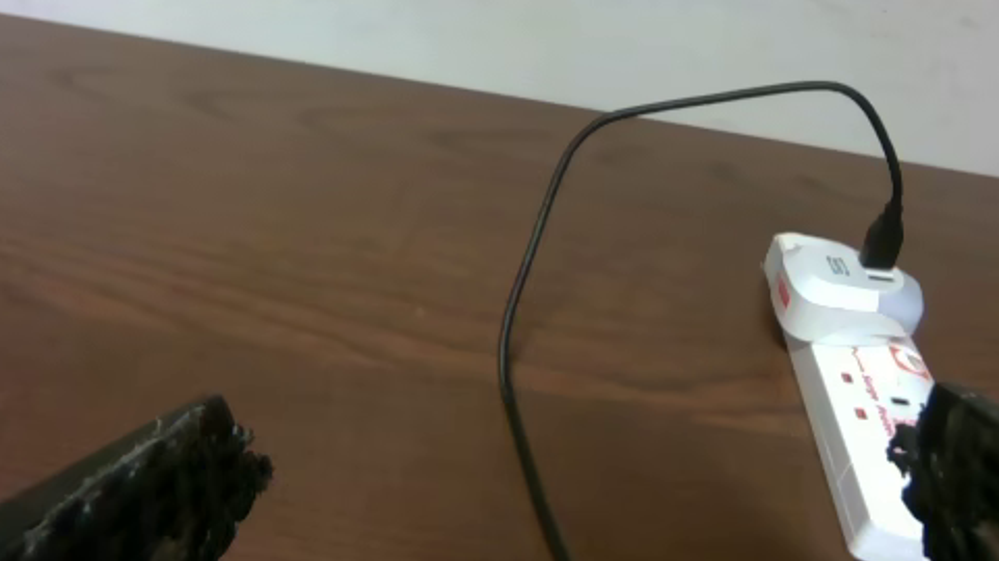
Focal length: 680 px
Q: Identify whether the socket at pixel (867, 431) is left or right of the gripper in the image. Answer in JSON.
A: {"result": "right"}
